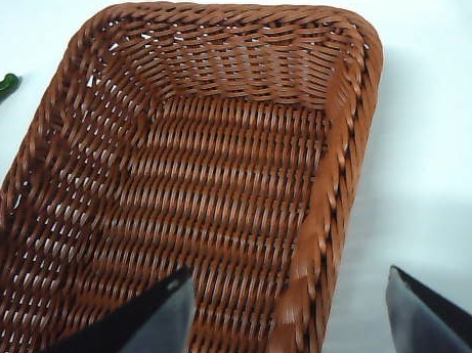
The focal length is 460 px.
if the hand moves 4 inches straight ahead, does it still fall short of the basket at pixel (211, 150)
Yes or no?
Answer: Yes
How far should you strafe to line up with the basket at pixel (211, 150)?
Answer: 52 millimetres left
